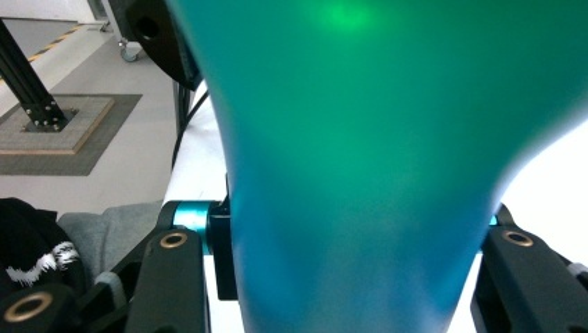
Q: closer one? the spot at column 65, row 235 / the spot at column 27, row 175
A: the spot at column 65, row 235
Q: closer one? the spot at column 49, row 196 / the spot at column 57, row 42
A: the spot at column 49, row 196
Q: closer one? the spot at column 17, row 153 / the spot at column 32, row 40
A: the spot at column 17, row 153
Q: Depth to the spot at column 205, row 174, please. [m]
A: 0.282 m
